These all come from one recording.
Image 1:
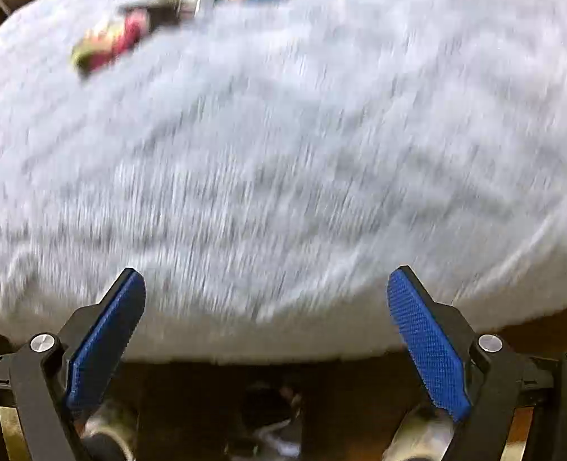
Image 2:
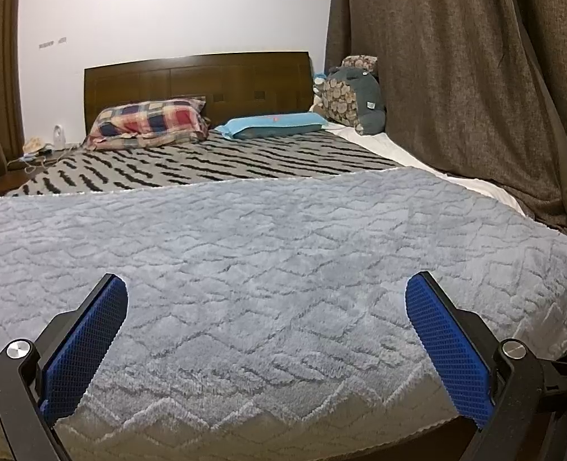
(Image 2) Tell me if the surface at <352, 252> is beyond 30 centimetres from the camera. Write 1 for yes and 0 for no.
1
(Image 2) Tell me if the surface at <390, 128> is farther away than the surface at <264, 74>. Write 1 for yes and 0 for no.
0
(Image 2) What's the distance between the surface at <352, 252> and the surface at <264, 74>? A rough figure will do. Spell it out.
One hundred seventy-five centimetres
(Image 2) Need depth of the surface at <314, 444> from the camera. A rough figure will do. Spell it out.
Thirty-five centimetres
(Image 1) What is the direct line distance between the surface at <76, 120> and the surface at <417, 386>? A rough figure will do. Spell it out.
Fifty-nine centimetres
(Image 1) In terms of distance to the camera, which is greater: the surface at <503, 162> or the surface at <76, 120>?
The surface at <76, 120>
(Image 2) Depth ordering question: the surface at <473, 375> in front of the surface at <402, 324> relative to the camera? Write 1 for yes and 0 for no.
1
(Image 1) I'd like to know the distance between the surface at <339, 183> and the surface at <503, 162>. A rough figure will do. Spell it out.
Eight centimetres
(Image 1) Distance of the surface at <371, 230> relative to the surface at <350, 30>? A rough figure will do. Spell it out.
Twelve centimetres
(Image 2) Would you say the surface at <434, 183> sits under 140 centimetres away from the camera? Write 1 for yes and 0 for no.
1
